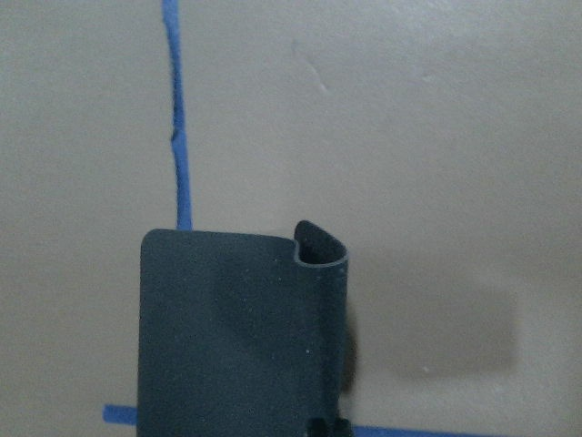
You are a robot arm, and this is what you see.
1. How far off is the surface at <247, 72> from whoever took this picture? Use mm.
208 millimeters or so.
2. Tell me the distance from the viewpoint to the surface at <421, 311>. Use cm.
Its depth is about 18.8 centimeters.
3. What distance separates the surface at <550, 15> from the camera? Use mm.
I'd estimate 170 millimeters.
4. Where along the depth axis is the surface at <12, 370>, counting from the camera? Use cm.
The camera is 25.7 centimeters from the surface at <12, 370>.
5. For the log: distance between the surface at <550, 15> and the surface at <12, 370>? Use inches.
roughly 13.4 inches
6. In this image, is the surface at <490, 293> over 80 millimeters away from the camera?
Yes
